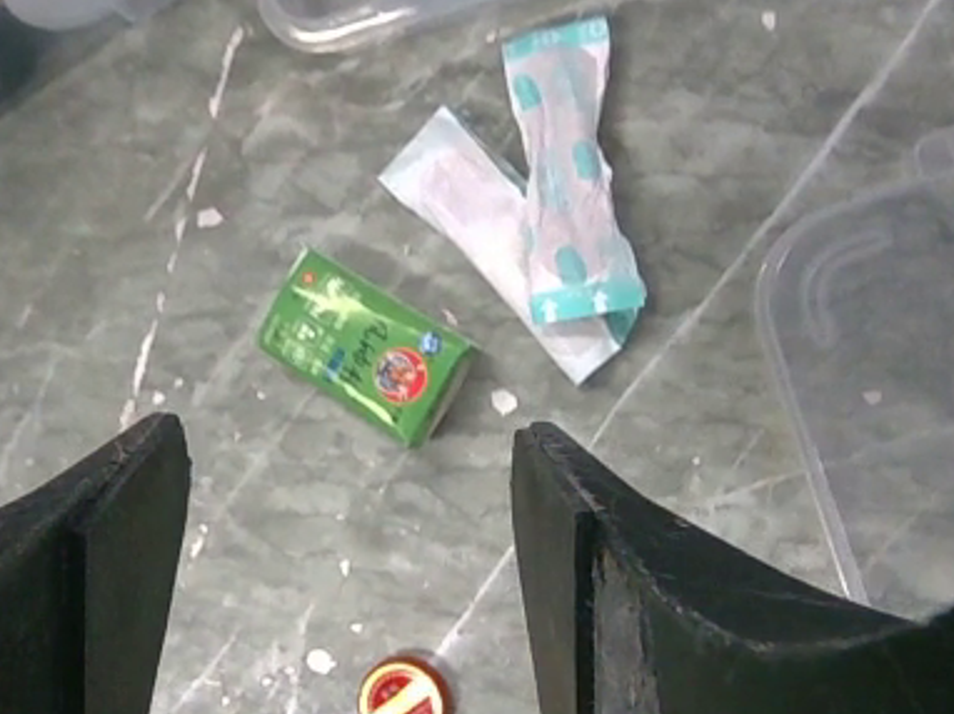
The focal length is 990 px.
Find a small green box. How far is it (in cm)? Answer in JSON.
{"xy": [380, 358], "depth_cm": 27.4}
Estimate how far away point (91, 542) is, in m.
0.104
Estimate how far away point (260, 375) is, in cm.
30.7
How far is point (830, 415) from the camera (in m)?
0.259
